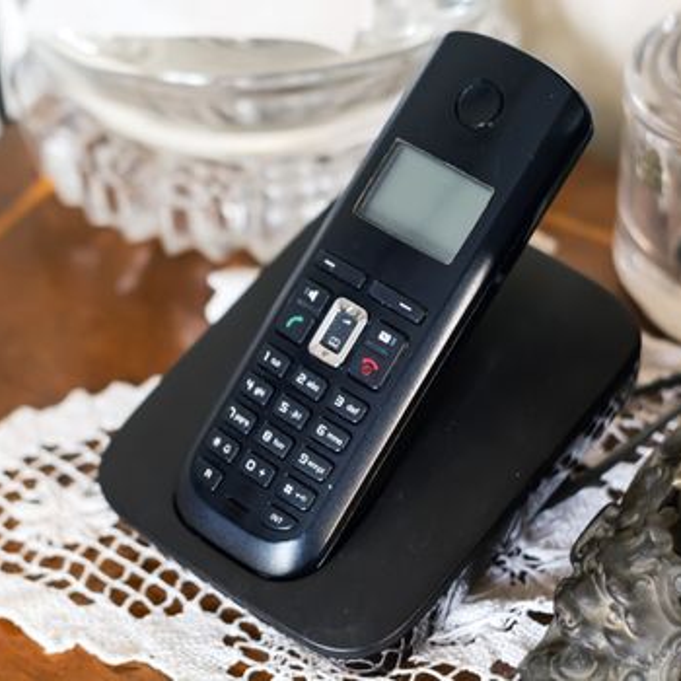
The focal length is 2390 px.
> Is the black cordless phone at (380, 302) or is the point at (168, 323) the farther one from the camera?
the point at (168, 323)
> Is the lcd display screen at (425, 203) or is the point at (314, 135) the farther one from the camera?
the point at (314, 135)
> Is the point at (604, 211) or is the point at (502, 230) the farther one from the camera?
the point at (604, 211)
